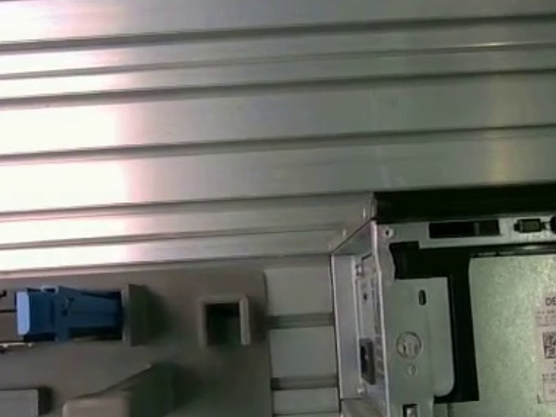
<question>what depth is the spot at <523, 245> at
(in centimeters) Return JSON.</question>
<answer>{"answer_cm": 21.9}</answer>
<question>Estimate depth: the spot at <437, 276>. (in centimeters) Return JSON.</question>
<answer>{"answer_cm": 21.2}</answer>
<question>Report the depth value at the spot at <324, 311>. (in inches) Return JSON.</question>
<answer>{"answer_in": 14.8}</answer>
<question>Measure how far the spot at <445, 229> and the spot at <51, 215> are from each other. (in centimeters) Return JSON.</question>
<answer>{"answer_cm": 27.3}</answer>
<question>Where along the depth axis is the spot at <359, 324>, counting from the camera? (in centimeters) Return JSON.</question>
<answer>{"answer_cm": 35.5}</answer>
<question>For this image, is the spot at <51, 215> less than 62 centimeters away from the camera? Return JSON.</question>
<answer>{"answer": true}</answer>
